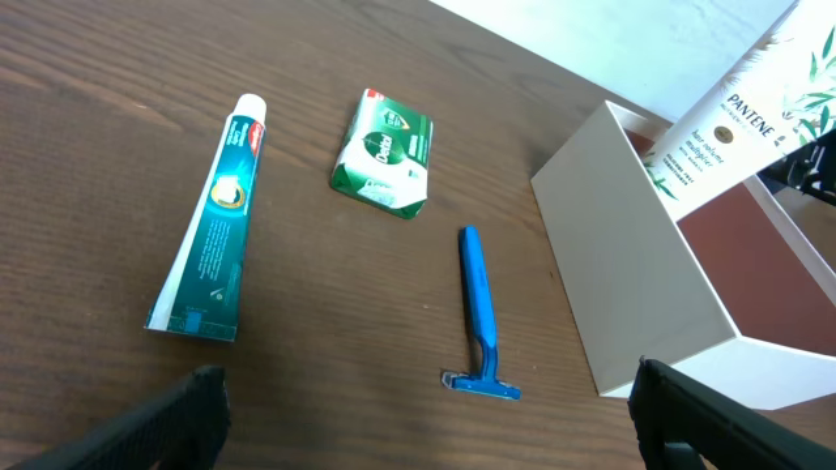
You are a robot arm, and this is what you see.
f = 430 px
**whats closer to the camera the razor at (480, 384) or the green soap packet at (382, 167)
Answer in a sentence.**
Measured from the camera, the closer of the razor at (480, 384) and the green soap packet at (382, 167) is the razor.

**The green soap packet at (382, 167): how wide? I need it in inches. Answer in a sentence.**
The true width of the green soap packet at (382, 167) is 2.1 in.

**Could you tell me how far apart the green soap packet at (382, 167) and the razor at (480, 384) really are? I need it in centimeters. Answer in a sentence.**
The distance separating the green soap packet at (382, 167) and the razor at (480, 384) is roughly 13.4 cm.

